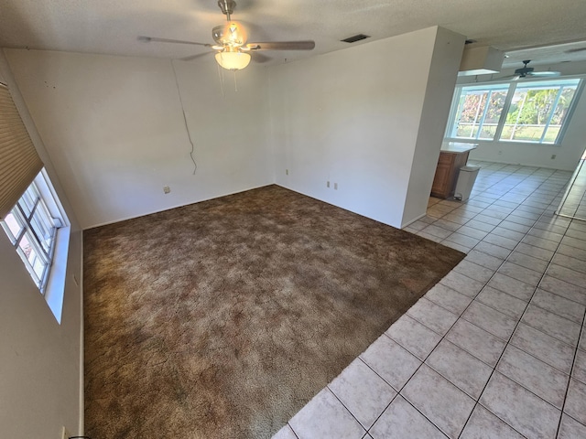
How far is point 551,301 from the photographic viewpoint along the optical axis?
2.09 m

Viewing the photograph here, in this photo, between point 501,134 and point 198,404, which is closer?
point 198,404

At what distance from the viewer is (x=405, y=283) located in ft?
7.80

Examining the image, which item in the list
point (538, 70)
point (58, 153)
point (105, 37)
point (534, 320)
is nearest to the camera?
point (534, 320)

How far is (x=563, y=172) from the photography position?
5.61 meters

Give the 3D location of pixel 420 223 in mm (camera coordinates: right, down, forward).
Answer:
(1824, 59, 3504)

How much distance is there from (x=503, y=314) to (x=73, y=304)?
346 cm

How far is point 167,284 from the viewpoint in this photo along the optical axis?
2.48m

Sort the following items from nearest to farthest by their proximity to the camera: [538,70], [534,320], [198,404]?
1. [198,404]
2. [534,320]
3. [538,70]

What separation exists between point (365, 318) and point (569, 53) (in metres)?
5.85

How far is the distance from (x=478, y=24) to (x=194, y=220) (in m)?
4.09

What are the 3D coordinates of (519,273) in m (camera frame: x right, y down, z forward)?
(2.24, 0.54, 2.43)

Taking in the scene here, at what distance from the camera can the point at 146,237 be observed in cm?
342

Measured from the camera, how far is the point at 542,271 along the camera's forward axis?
8.04 ft

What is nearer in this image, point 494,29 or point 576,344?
point 576,344

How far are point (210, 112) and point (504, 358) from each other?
187 inches

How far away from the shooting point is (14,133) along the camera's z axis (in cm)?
194

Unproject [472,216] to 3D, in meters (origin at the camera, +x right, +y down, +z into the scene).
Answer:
(2.67, -0.05, 3.66)

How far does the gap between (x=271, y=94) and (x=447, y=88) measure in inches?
118

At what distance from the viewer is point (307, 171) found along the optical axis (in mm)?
4594

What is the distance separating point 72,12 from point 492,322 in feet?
12.8

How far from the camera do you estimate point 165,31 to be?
7.36 ft

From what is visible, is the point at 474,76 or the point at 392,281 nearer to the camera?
the point at 392,281
